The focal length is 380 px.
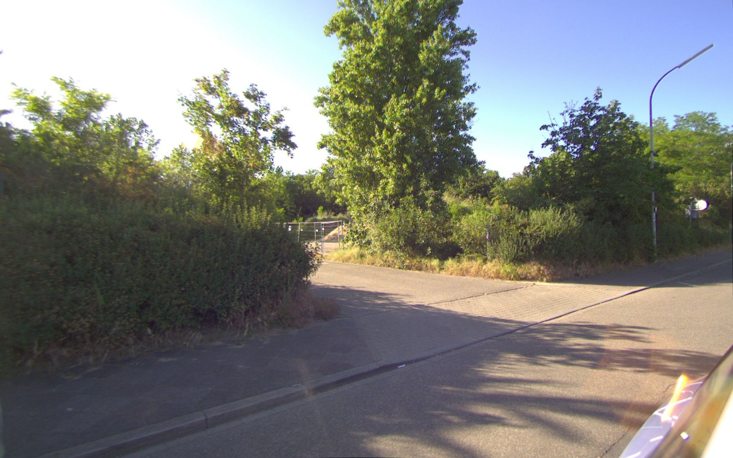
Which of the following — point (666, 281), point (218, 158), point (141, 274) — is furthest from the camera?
point (666, 281)

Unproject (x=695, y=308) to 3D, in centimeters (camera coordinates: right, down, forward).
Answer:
(651, 156, 738)

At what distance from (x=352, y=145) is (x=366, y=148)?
71cm

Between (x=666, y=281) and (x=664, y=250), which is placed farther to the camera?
(x=664, y=250)

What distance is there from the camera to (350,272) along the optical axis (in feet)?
41.6

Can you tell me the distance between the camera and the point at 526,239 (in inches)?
475

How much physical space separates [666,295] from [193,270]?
10318 mm

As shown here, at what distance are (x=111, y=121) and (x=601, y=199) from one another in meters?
15.8

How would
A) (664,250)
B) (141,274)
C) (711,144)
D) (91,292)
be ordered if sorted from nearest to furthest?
(91,292) < (141,274) < (664,250) < (711,144)

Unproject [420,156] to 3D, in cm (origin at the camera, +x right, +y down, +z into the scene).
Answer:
(241, -270, 1562)

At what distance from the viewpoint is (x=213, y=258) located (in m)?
5.32

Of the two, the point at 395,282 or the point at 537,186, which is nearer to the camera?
the point at 395,282

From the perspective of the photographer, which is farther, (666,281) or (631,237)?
(631,237)

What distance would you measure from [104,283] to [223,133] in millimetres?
3405

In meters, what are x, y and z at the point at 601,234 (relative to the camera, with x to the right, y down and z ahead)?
(8.71, 0.34, 13.76)

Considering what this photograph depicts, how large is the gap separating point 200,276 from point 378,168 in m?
11.9

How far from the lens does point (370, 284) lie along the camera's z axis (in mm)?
10196

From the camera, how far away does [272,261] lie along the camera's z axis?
5.95m

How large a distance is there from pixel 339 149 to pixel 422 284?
11.0 m

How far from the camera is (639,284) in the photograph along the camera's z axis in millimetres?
10823

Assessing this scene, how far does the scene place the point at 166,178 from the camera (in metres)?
7.09

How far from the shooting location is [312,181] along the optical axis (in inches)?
951

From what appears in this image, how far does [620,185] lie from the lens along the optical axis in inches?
562
